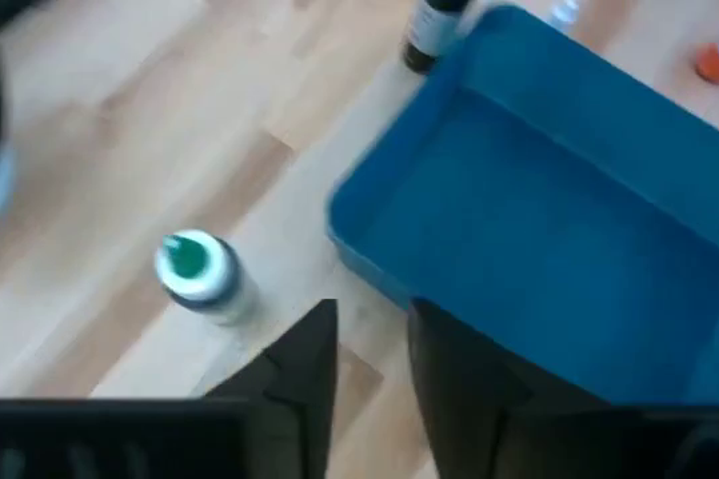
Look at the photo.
**From the camera's view, to catch the white cap near x=195, y=268 before it topples sideways into the small dark bottle near x=420, y=39, put the support on its right or left side?**
right

**After a horizontal flip of this photo, the gripper would be on which side of the small dark bottle near x=420, y=39: right or left?**
right

**If objects in the photo were listed from top to bottom, which of the small dark bottle near x=420, y=39 or the white cap near x=195, y=268 would come later?**
the white cap

**If the small dark bottle near x=420, y=39 gets picked up only if it is not closer to the camera than the white cap near x=195, y=268, does the small dark bottle near x=420, y=39 get picked up?**
yes

**If a crop mistakenly cut the white cap near x=195, y=268 out of the photo, which half was removed, right or left?**
left

